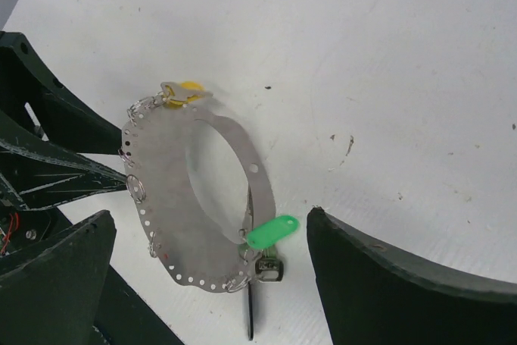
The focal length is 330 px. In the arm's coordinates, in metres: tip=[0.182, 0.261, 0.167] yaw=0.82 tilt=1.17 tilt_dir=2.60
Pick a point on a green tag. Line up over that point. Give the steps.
Green tag: pixel (272, 230)
Spot straight below the gripper: (289, 235)
Gap right in the image ≈ -0.013 m
Gap up in the image ≈ 0.003 m
Image right, in the arm's axes = (cos(yaw), sin(yaw)) = (cos(0.82), sin(0.82)) = (0.682, 0.731)
Image up, in the arm's axes = (-sin(yaw), cos(yaw)) = (-0.731, 0.682)
Move = gap right × image right + gap up × image up = -0.013 × (0.682, 0.731) + 0.003 × (-0.731, 0.682) = (-0.011, -0.007) m
Target = tip + move = (0.182, 0.261) + (-0.011, -0.007) = (0.171, 0.254) m
Distance to move = √((-0.011)² + (-0.007)²) = 0.013 m
Lined up before moving (within 0.02 m)? 0.013 < 0.02, so yes
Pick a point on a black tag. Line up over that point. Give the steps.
Black tag: pixel (250, 310)
Spot straight below the gripper: (289, 235)
Gap right in the image ≈ -0.038 m
Gap up in the image ≈ -0.063 m
Image right, in the arm's axes = (cos(yaw), sin(yaw)) = (cos(0.82), sin(0.82)) = (0.682, 0.731)
Image up, in the arm's axes = (-sin(yaw), cos(yaw)) = (-0.731, 0.682)
Move = gap right × image right + gap up × image up = -0.038 × (0.682, 0.731) + (-0.063) × (-0.731, 0.682) = (0.020, -0.071) m
Target = tip + move = (0.182, 0.261) + (0.020, -0.071) = (0.202, 0.190) m
Distance to move = √(0.020² + (-0.071)²) = 0.074 m
Lined up before moving (within 0.02 m)? 0.074 ≥ 0.02, so no
